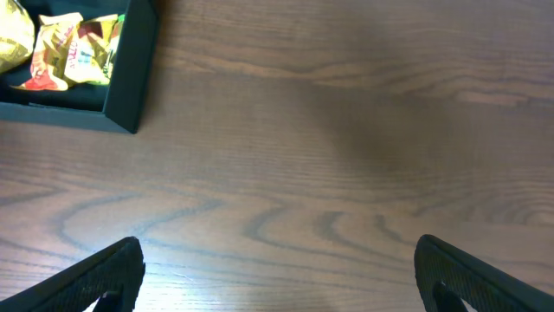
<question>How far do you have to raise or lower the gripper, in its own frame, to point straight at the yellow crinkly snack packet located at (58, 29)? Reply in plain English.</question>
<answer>You'd move 7.0 centimetres up.</answer>
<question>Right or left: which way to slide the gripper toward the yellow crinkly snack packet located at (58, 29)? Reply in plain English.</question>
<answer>Hmm, left.</answer>
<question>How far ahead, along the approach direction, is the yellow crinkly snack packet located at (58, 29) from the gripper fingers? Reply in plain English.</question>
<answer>Approx. 30.6 centimetres.</answer>
